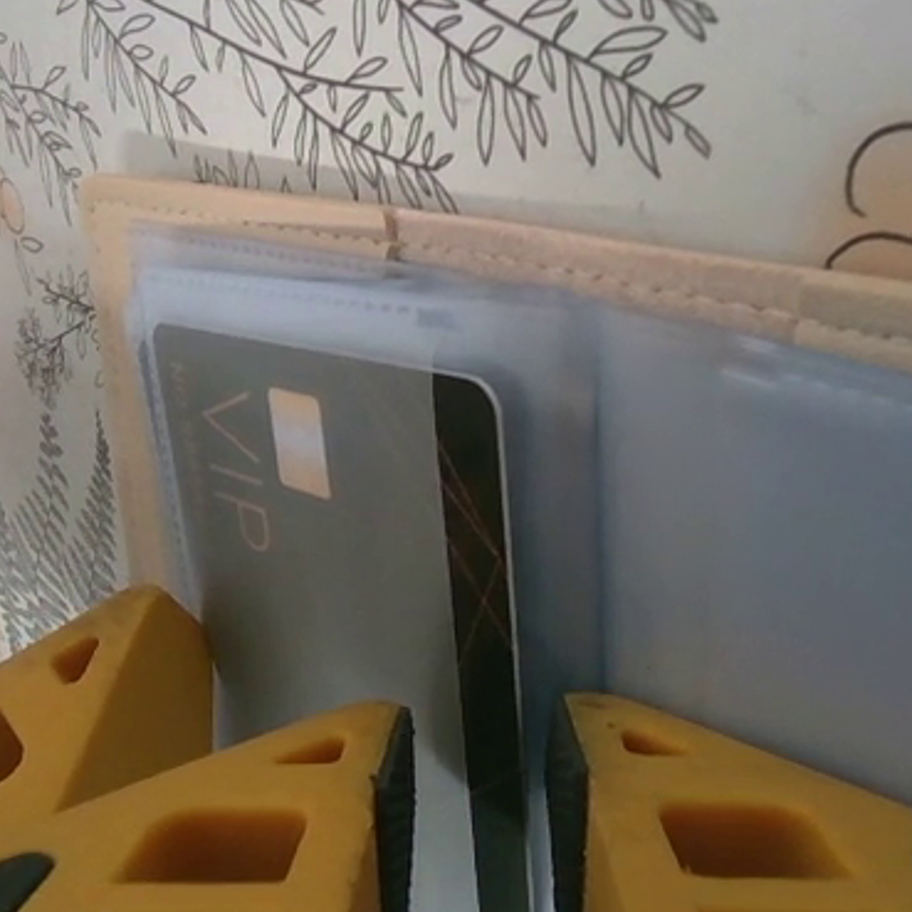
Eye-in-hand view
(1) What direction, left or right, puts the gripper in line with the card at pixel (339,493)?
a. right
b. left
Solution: b
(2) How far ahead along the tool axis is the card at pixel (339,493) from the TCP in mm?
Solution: 18mm
